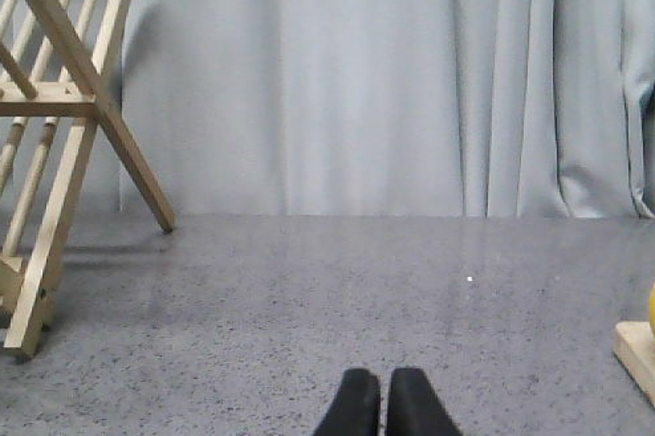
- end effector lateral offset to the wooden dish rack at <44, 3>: left: 0.194 m
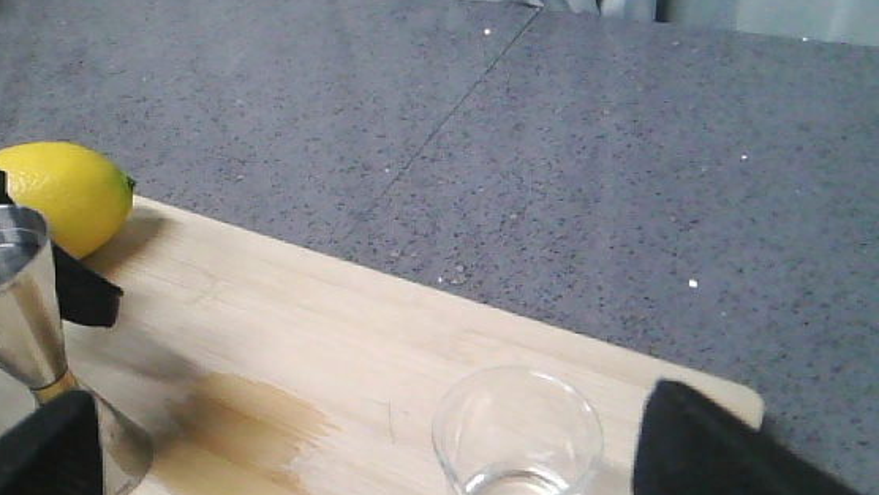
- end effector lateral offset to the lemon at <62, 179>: left: 0.150 m
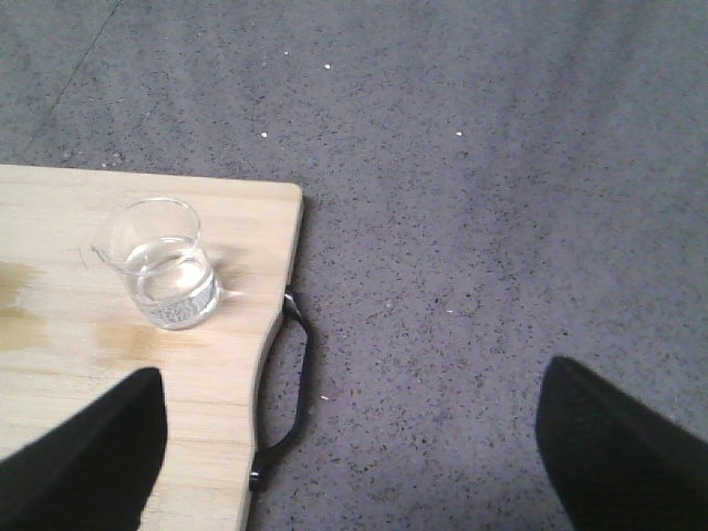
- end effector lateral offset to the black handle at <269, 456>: left: 0.043 m
